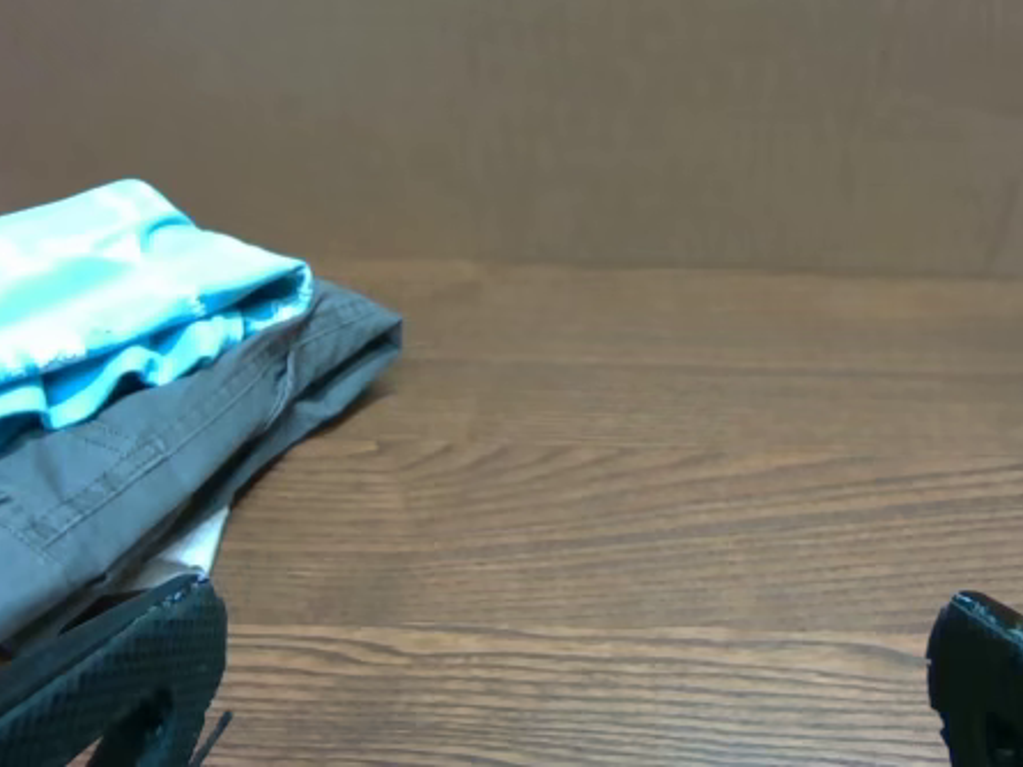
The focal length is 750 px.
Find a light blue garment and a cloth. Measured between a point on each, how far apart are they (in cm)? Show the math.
Light blue garment: pixel (37, 304), depth ≈ 31.6 cm
Cloth: pixel (47, 524), depth ≈ 25.4 cm
Gap in the image plane ≈ 9.4 cm
Depth gap = 31.6 − 25.4 = 6.2 cm
Straight-line distance = √(gap in the image plane² + depth gap²) = √(9.4² + 6.2²) = 11.3 cm
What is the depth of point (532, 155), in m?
0.57
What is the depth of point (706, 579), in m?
0.33
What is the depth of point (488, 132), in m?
0.56
